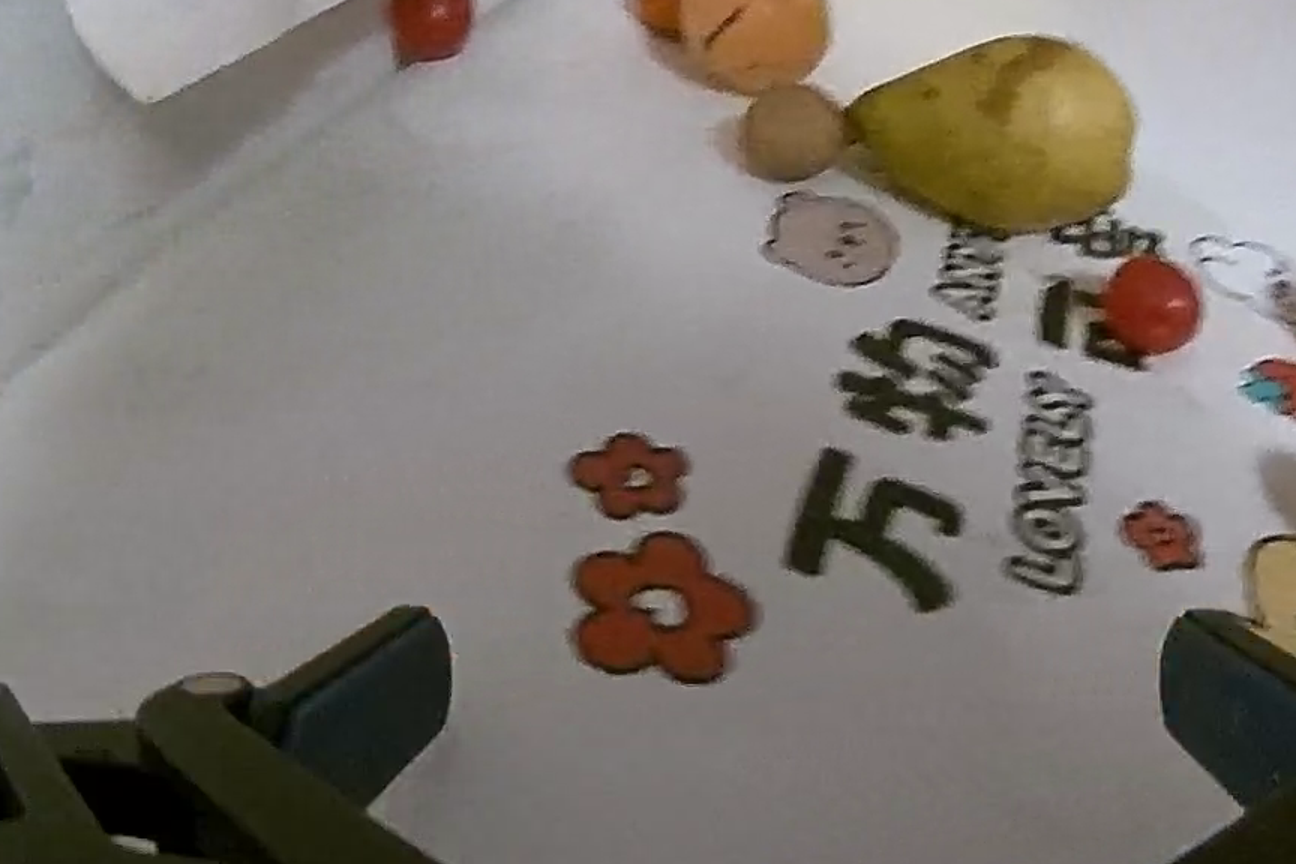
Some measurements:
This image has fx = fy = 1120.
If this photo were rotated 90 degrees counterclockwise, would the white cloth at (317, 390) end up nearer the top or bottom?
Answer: Bottom
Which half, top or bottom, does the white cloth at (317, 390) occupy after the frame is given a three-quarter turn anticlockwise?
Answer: Top
